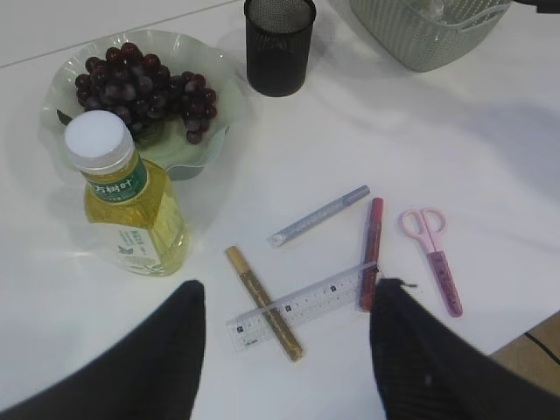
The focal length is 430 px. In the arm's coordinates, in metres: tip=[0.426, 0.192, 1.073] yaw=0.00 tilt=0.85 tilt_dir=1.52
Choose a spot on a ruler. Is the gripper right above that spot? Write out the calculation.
Ruler: at (302, 304)
Going straight down, the gripper lands at: (261, 387)
Offset right in the image ≈ 0.039 m
Offset up in the image ≈ 0.076 m
Image right, in the arm's axes = (cos(yaw), sin(yaw)) = (cos(0.00), sin(0.00)) = (1.000, 0.000)
Image up, in the arm's axes = (-sin(yaw), cos(yaw)) = (0.000, 1.000)
Move = offset right * image right + offset up * image up = 0.039 * (1.000, 0.000) + 0.076 * (0.000, 1.000) = (0.039, 0.076) m
Goal = tip + move = (0.426, 0.192) + (0.039, 0.076) = (0.465, 0.268) m
Length of the move = sqrt(0.039^2 + 0.076^2) = 0.085 m
Lined up (within 0.02 m)? 0.085 >= 0.02, so no
